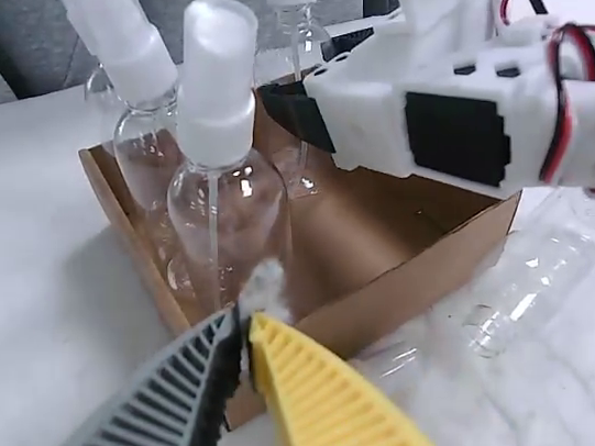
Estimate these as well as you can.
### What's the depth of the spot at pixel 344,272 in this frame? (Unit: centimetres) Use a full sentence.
The camera sees the spot at pixel 344,272 at a depth of 27.8 centimeters.

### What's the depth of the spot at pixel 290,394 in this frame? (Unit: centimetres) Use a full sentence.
The camera sees the spot at pixel 290,394 at a depth of 10.4 centimeters.

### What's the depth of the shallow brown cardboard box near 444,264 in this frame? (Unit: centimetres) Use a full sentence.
The camera sees the shallow brown cardboard box near 444,264 at a depth of 22.7 centimeters.

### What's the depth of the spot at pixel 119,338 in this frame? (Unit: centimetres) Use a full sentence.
The camera sees the spot at pixel 119,338 at a depth of 25.4 centimeters.

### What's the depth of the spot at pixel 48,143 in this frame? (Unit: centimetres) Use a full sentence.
The camera sees the spot at pixel 48,143 at a depth of 41.0 centimeters.

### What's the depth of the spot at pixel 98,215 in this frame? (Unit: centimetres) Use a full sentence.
The camera sees the spot at pixel 98,215 at a depth of 33.5 centimeters.

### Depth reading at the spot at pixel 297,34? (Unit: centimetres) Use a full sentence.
The depth of the spot at pixel 297,34 is 24.9 centimeters.

